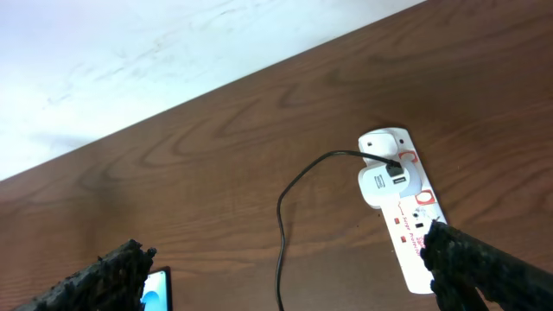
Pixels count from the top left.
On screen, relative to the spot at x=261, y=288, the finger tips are higher.
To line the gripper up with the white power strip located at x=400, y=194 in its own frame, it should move 0.145 m to the right and 0.105 m down.
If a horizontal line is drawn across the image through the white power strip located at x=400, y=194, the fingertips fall below it.
